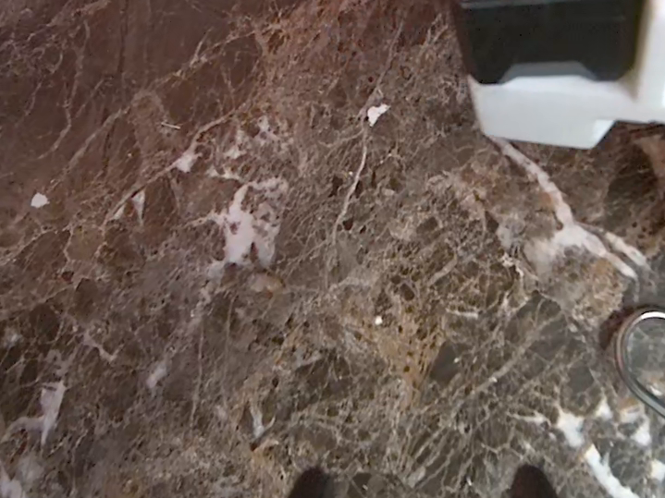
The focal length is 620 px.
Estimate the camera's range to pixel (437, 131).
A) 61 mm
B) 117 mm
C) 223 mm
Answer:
C)
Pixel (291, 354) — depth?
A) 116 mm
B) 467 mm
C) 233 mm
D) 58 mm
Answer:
C)
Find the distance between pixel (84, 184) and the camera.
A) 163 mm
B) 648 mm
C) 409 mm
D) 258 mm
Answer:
D)
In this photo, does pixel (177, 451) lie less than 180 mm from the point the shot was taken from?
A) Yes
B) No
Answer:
B)
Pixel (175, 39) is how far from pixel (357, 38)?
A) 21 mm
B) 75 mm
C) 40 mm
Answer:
B)
